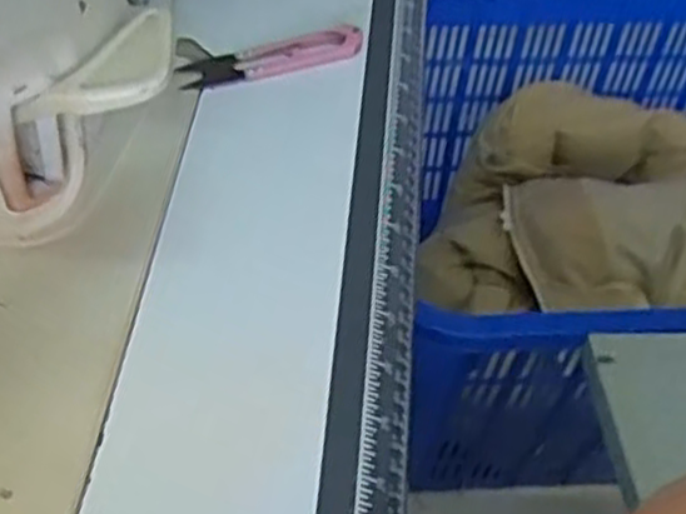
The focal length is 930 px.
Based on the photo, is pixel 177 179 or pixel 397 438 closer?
pixel 397 438

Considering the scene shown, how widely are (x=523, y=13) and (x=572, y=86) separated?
0.132 meters

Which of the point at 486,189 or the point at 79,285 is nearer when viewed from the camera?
the point at 79,285

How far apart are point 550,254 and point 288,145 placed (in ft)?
2.228

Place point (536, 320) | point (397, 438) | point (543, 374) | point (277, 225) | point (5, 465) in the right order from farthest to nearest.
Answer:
point (543, 374) > point (536, 320) > point (277, 225) > point (397, 438) > point (5, 465)

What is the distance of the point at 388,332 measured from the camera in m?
0.388

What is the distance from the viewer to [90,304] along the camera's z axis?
1.246 ft

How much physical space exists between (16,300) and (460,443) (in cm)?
73.6

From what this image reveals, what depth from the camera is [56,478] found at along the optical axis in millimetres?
325

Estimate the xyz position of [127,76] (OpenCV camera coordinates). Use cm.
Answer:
(-7.7, -6.4, 32.4)

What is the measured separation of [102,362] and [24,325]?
0.037 meters

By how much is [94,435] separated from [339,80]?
0.239m

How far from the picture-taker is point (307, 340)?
38.2cm

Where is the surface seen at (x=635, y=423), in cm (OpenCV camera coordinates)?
(20.9, 12.0, 69.8)

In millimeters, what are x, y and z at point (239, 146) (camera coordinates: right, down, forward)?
(-51, -54, 453)

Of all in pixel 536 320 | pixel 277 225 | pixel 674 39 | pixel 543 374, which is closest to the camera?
pixel 277 225

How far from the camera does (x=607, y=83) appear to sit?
1.262 m

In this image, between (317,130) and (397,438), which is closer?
(397,438)

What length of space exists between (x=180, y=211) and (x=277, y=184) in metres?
0.049

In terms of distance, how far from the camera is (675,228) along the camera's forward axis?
3.495 feet

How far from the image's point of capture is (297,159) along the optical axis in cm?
45.2

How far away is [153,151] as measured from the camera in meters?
0.441

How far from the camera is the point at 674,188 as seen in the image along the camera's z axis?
42.77 inches
